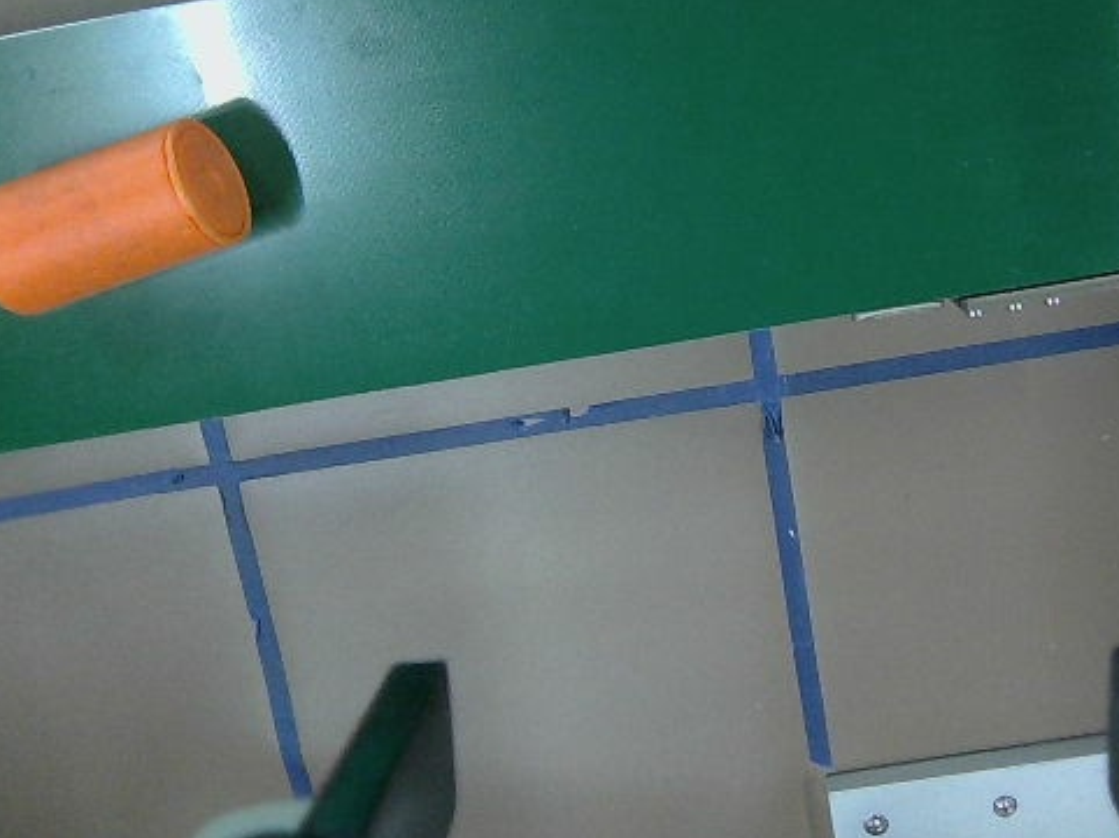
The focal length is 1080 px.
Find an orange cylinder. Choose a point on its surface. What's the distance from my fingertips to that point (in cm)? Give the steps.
Where the fingertips would meet: at (772, 678), depth ~ 16.0 cm
Orange cylinder: at (133, 208), depth ~ 36.2 cm
Forward = object depth - fingertip depth = 36.2 - 16.0 = 20.2 cm
Right of the fingertips ~ -19.9 cm
Down from the fingertips ~ -8.5 cm
Straight-line distance = sqrt(forward**2 + right**2 + down**2) = sqrt(20.2**2 + (-19.9)**2 + (-8.5)**2) = 29.6 cm
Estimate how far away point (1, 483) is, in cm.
48.4
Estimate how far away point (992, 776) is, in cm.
49.7
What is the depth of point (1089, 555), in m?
0.485
